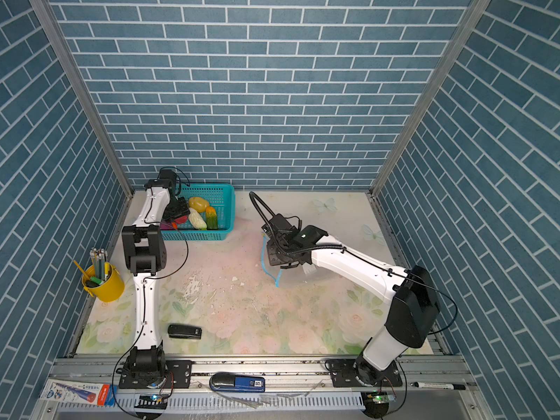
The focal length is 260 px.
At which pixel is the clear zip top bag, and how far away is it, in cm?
(281, 275), 81.4 cm
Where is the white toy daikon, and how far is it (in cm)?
(197, 222), 106.4 cm
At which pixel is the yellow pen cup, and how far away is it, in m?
(110, 291), 0.835 m
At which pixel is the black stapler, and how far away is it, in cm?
(175, 331), 79.9 cm
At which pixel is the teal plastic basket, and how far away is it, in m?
(222, 197), 1.144 m
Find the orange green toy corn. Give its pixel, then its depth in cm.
(210, 215), 107.4 cm
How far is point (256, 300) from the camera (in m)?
0.900
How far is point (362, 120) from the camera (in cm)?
99.4
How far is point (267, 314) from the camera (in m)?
0.869
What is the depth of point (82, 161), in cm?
91.8
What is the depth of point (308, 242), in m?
0.589
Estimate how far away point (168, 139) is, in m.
1.052
